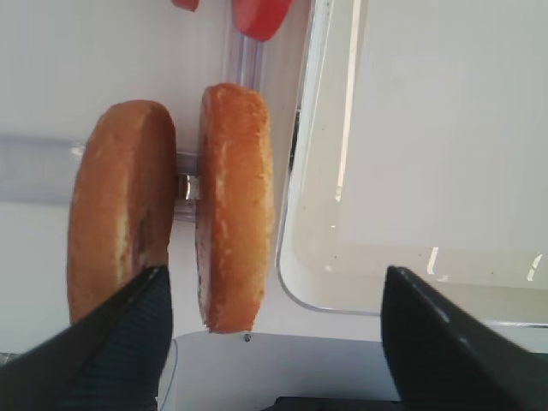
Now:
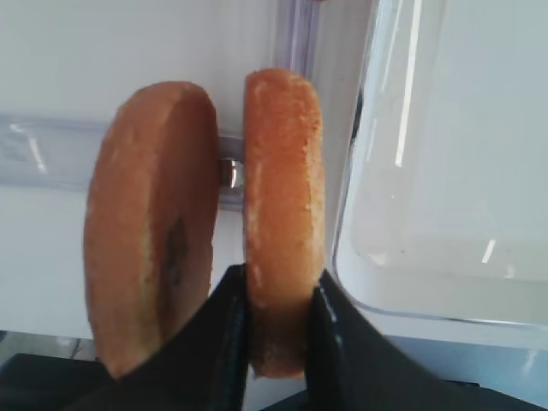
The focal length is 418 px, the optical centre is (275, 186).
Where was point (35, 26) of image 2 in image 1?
[8, 52]
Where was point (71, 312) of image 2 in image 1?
[20, 329]
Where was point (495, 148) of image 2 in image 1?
[407, 167]
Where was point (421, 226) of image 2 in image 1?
[352, 235]
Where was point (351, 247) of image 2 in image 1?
[293, 254]
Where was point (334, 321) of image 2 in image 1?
on the gripper
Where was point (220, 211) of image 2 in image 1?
[175, 221]
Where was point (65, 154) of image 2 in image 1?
[27, 170]
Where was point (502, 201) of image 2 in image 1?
[415, 212]
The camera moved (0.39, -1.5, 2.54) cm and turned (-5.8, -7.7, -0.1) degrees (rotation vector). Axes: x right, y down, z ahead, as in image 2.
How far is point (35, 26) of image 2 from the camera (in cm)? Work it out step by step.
In image 1: (8, 52)
Lens distortion: small
With the camera's turn undone = (8, 52) rotated by (5.8, 7.7, 0.1) degrees = (74, 15)
Shift in x = 74 − 35 = 39 px
Pixels from centre = 74 − 275 = -201 px
Depth = (focal length × move right − pixels from centre × move ahead) ÷ shift = (418 × 0.39 − (-201) × 2.54) ÷ 39 = (163.02 − (-510.54)) ÷ 39 = 673.56 ÷ 39 = 17.3 cm
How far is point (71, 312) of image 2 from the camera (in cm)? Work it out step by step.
In image 1: (20, 329)
Lens distortion: small
With the camera's turn undone = (20, 329) rotated by (5.8, 7.7, 0.1) degrees = (97, 275)
Shift in y = 275 − 312 = -37 px
Pixels from centre = 275 − 186 = 89 px
Depth = (focal length × move down − pixels from centre × move ahead) ÷ shift = (418 × (-1.5) − 89 × 2.54) ÷ (-37) = (-627 − 226.06) ÷ (-37) = -853.06 ÷ (-37) = 23.1 cm
